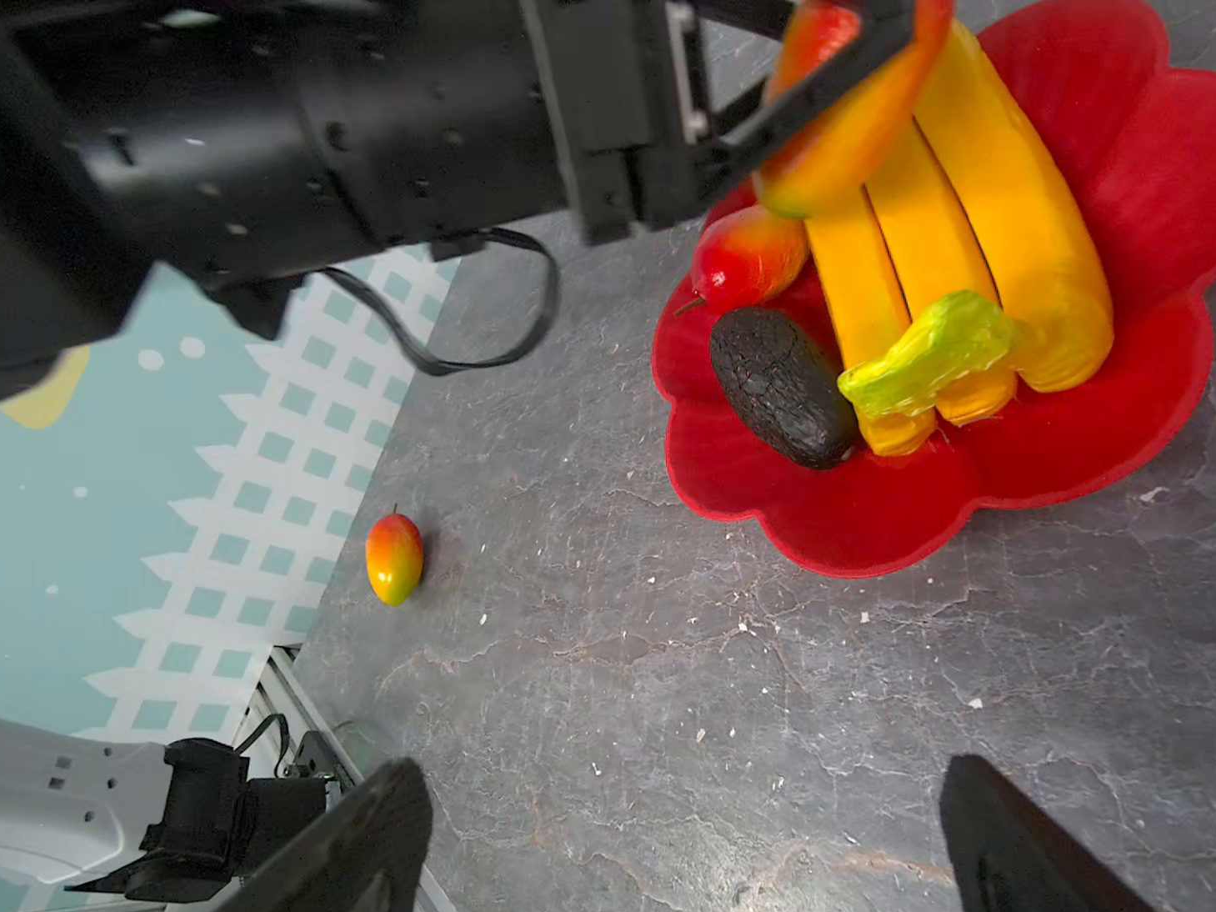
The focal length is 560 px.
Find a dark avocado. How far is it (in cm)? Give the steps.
Location: (778, 377)
Edges: (727, 314), (840, 462)
Span in pixels = sqrt((840 - 727)^2 + (462 - 314)^2) = 186 px
Real span: about 9.0 cm
Depth = focal length * real span / span in pixels = 560 * 9.0 / 186 = 27.1 cm
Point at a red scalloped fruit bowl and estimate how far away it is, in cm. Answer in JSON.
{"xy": [1168, 143], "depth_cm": 20.1}
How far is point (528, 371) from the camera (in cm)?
52.2
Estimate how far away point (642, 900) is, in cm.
27.4
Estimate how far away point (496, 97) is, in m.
0.142
